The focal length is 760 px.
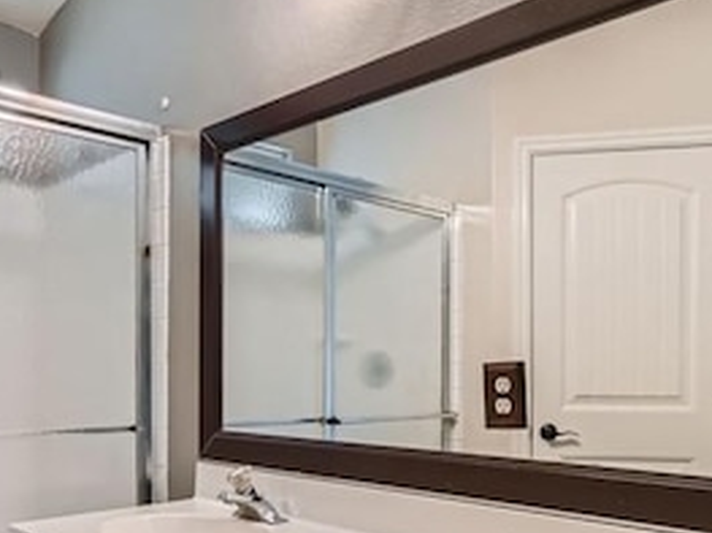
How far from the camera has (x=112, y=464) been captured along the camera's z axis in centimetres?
210

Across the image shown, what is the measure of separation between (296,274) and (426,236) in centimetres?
42

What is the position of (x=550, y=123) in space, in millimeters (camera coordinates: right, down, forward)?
(336, -244, 1457)

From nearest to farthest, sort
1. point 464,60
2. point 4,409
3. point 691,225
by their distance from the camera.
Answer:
point 691,225 < point 464,60 < point 4,409

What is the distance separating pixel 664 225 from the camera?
1306 millimetres

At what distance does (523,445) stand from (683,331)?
0.32 metres

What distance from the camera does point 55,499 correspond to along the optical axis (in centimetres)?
198

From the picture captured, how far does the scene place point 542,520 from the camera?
1291mm

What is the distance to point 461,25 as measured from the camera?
1.57m

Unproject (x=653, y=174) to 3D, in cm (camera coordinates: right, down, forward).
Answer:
(47, -14, 133)

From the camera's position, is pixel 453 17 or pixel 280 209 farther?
pixel 280 209

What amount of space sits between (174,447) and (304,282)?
0.69 m

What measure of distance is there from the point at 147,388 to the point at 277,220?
0.69 metres

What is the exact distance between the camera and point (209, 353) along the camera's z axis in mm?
2016

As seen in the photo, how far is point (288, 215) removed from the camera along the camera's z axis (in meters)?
1.92

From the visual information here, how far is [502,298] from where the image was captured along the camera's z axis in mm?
1467

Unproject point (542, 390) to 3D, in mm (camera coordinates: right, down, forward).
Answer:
(325, 231, 1389)

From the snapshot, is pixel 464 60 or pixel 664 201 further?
pixel 464 60

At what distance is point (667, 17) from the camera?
1328 millimetres

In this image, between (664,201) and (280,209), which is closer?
(664,201)

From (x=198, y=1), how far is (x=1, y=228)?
2.76 feet

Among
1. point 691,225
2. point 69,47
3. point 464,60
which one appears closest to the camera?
point 691,225

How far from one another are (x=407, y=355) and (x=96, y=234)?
1061 millimetres
